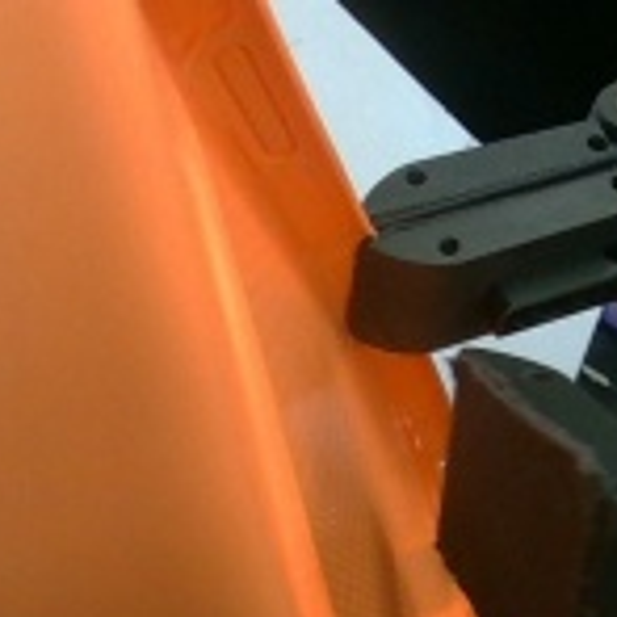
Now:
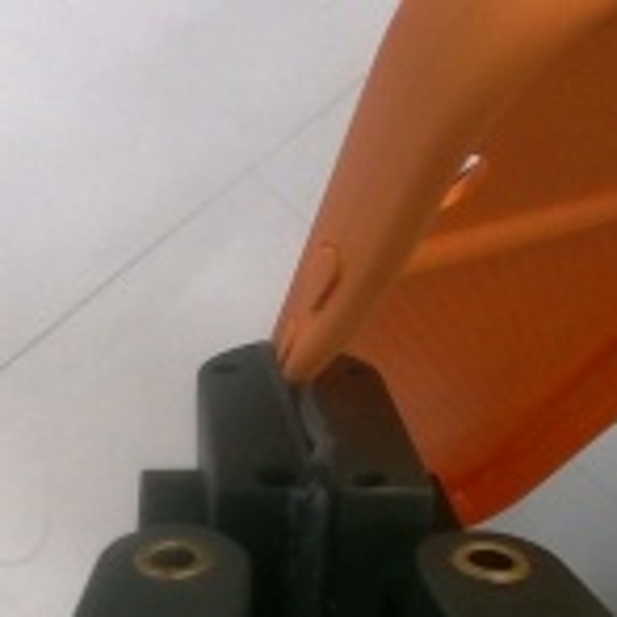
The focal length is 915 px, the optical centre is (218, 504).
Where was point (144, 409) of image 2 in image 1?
out of view
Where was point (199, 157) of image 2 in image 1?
hidden
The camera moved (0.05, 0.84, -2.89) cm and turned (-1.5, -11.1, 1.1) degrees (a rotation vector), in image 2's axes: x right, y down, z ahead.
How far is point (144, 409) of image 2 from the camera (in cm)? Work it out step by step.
Match in image 1: out of view, so can't triangulate
Depth ~ 26.6 cm
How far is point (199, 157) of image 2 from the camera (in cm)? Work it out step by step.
Match in image 1: hidden, so can't triangulate
Depth ~ 31.7 cm
